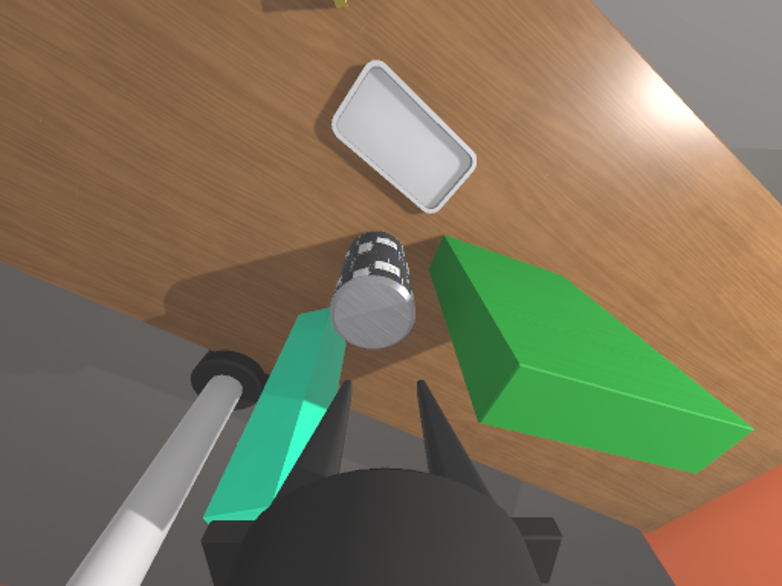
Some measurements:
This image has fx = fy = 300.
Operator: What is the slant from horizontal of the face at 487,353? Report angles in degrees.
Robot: 90 degrees.
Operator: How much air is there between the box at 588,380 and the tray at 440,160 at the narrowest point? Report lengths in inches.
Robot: 1 inch.
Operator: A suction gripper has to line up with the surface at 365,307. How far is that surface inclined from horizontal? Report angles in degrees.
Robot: 0 degrees.
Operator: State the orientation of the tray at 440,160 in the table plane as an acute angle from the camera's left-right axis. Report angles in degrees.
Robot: 39 degrees.
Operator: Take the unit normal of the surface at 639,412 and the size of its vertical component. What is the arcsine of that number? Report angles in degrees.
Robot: 90 degrees.
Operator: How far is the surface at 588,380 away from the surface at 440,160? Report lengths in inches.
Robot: 9 inches.
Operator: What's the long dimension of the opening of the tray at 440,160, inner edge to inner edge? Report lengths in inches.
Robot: 5 inches.
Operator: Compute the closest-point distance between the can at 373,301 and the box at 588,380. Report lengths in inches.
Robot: 1 inch.
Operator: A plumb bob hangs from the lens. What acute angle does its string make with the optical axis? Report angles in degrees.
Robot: 28 degrees.
